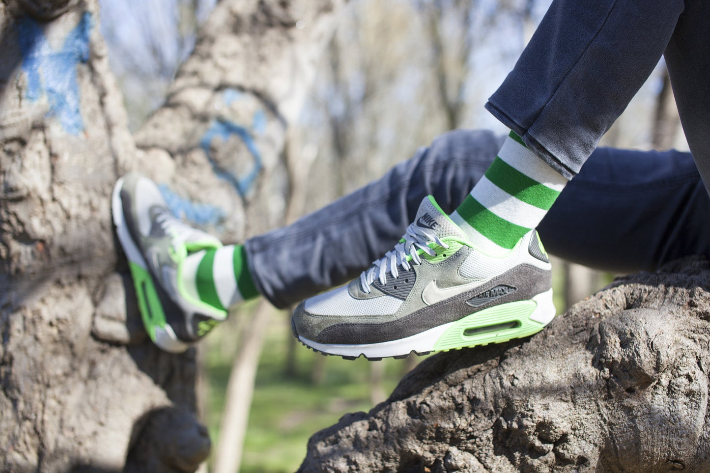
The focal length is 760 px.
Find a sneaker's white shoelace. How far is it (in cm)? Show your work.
Position in the image: (400, 256)
Edges: (360, 285), (433, 234)
Span in pixels = √((433 - 360)² + (285 - 234)²) = 89 px
Real span ≈ 10.1 cm
Distance = focal length × real span / span in pixels = 760 × 10.1 / 89 = 86.2 cm
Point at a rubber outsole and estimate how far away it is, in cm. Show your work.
Position in the image: (446, 329)
Edges: (304, 345), (555, 312)
Span in pixels = √((555 - 304)² + (345 - 312)²) = 253 px
Real span ≈ 28.0 cm
Distance = focal length × real span / span in pixels = 760 × 28.0 / 253 = 84.1 cm
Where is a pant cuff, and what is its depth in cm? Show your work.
Position in the image: (531, 142)
Edges: (486, 102), (571, 178)
Span in pixels = √((571 - 486)² + (178 - 102)²) = 114 px
Real span ≈ 11.6 cm
Distance = focal length × real span / span in pixels = 760 × 11.6 / 114 = 77.3 cm
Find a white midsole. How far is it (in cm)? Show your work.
Position in the image: (424, 338)
Edges: (306, 345), (553, 308)
Span in pixels = √((553 - 306)² + (345 - 308)²) = 250 px
Real span ≈ 27.6 cm
Distance = focal length × real span / span in pixels = 760 × 27.6 / 250 = 83.9 cm
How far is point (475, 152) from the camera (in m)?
0.96
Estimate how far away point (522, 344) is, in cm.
85.9
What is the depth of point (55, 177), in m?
1.05
